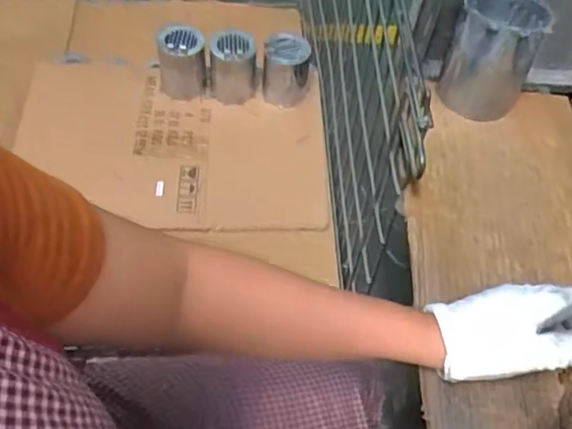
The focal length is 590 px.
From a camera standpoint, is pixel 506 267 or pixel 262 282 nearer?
pixel 262 282

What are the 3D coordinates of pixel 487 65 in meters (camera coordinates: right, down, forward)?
(0.207, -0.154, 0.612)

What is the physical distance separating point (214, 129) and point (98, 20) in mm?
588

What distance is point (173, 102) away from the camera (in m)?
1.147

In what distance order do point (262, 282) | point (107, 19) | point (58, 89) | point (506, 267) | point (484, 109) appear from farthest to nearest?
point (107, 19) → point (58, 89) → point (484, 109) → point (506, 267) → point (262, 282)

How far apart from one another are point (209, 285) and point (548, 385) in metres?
0.293

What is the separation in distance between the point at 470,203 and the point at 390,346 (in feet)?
0.633

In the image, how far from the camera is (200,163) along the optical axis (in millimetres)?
1088

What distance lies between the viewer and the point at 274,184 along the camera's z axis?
117.7 centimetres

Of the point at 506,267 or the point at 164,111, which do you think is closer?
the point at 506,267

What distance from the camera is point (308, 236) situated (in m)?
1.016

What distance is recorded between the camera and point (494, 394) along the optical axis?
0.477 metres

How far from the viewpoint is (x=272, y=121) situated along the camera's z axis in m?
1.161

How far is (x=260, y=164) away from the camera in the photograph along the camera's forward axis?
1.174 metres

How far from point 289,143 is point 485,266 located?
2.200 feet

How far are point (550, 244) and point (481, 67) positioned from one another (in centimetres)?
19.4

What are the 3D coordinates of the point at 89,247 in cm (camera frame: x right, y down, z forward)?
(-11.3, 1.9, 34.1)

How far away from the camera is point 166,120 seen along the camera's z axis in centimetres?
112.3

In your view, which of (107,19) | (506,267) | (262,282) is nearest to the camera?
(262,282)

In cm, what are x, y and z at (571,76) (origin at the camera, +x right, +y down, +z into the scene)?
(34.6, -16.7, 71.9)

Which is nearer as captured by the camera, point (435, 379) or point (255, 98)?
point (435, 379)

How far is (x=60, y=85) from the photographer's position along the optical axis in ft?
3.878
